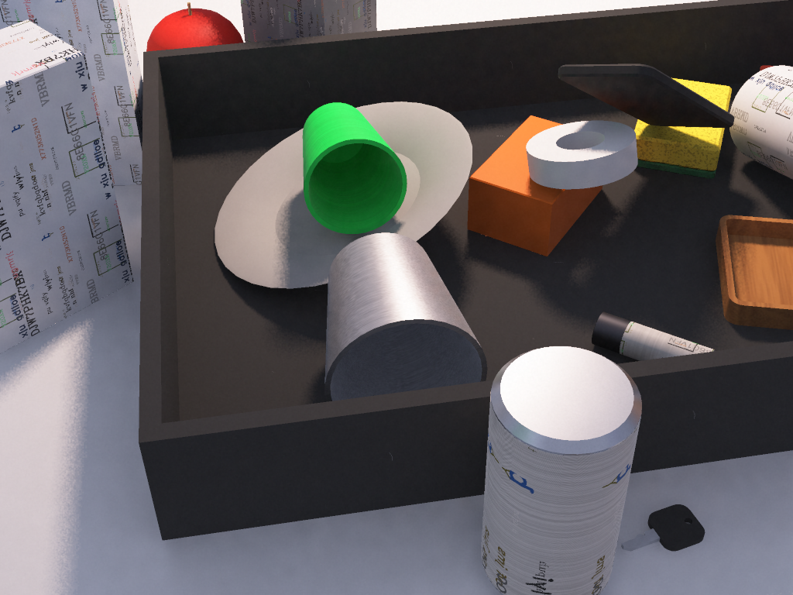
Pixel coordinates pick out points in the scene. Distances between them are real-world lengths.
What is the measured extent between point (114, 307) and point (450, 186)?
23.3 cm

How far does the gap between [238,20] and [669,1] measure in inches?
16.14

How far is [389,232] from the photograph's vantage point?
2.342 feet

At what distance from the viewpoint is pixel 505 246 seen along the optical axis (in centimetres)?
75.4

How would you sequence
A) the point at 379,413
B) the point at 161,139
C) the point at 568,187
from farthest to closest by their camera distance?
the point at 161,139, the point at 568,187, the point at 379,413

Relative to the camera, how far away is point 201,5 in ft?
3.460

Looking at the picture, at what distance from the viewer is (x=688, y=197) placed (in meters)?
0.795

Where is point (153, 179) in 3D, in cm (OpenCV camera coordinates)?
(-15.4, -7.5, 69.4)

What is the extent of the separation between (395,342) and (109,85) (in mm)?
286

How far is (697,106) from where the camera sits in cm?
73.4

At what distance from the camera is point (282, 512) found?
22.57 inches

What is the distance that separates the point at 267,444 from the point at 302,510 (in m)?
0.056

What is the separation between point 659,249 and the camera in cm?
74.9

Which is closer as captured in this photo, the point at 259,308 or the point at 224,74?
the point at 259,308

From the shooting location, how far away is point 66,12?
731 mm

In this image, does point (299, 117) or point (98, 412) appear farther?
point (299, 117)

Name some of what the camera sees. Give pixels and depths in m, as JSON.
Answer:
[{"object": "cup", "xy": [349, 171], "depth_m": 0.776}]

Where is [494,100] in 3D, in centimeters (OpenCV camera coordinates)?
(8.0, -16.0, 89.1)
